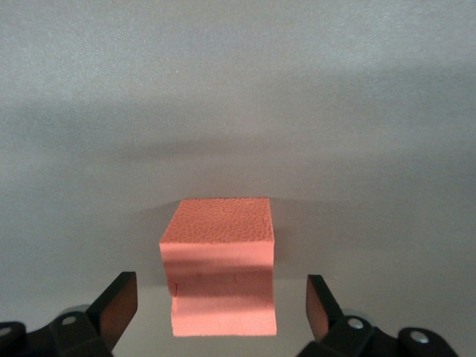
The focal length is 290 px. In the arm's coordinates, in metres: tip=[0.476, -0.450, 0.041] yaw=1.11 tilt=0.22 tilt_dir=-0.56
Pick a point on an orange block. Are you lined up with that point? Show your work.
Orange block: pixel (220, 268)
Where the gripper would land: (222, 290)
Offset right in the image ≈ 0.001 m
Offset up in the image ≈ 0.023 m
Image right, in the arm's axes = (cos(yaw), sin(yaw)) = (cos(1.11), sin(1.11)) = (0.445, 0.896)
Image up, in the arm's axes = (-sin(yaw), cos(yaw)) = (-0.896, 0.445)
Move = offset right · image right + offset up · image up = 0.001 · (0.445, 0.896) + 0.023 · (-0.896, 0.445) = (-0.020, 0.011) m
New position = tip + move = (0.476, -0.450) + (-0.020, 0.011) = (0.456, -0.439) m
Length of the move = √((-0.020)² + 0.011²) = 0.023 m
Lined up (within 0.02 m)? 0.023 ≥ 0.02, so no
